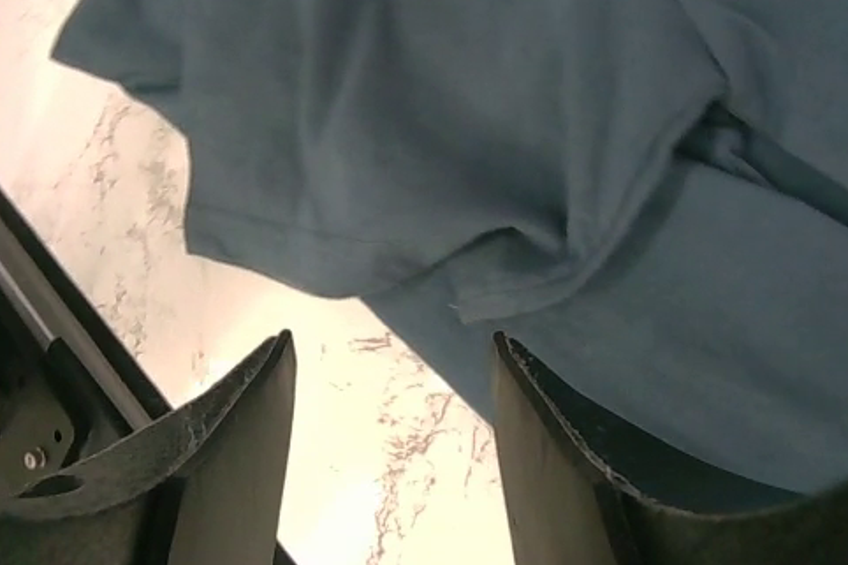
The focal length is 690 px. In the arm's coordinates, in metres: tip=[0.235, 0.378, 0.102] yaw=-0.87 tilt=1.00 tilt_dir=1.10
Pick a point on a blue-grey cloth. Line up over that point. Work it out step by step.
Blue-grey cloth: at (431, 53)
Spot straight below the gripper: (530, 326)
Gap right in the picture ≈ -0.033 m
Gap up in the picture ≈ 0.094 m
Picture right, in the arm's axes = (cos(yaw), sin(yaw)) = (cos(-0.87), sin(-0.87)) = (0.645, -0.764)
Picture up, in the arm's axes = (-sin(yaw), cos(yaw)) = (0.764, 0.645)
Move = gap right · picture right + gap up · picture up = -0.033 · (0.645, -0.764) + 0.094 · (0.764, 0.645) = (0.051, 0.086) m
Target = tip + move = (0.235, 0.378) + (0.051, 0.086) = (0.286, 0.464) m
Distance to move = √(0.051² + 0.086²) = 0.100 m
Lined up before the move (within 0.02 m)? 0.100 ≥ 0.02, so no
